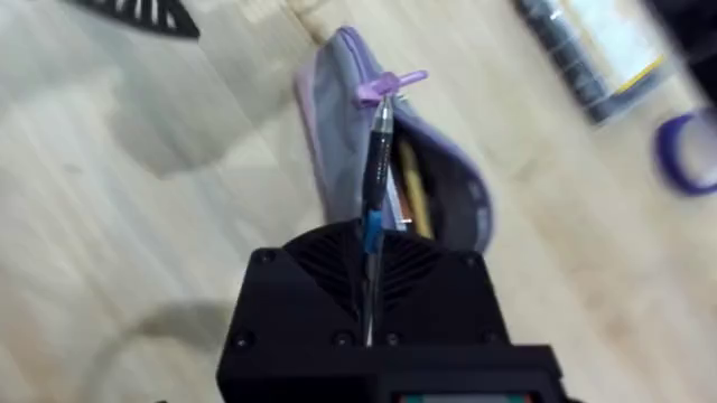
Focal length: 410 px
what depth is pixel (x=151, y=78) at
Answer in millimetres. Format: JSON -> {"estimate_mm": 331}
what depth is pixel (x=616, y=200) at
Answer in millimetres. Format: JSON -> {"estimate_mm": 456}
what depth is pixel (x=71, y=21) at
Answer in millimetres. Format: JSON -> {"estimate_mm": 323}
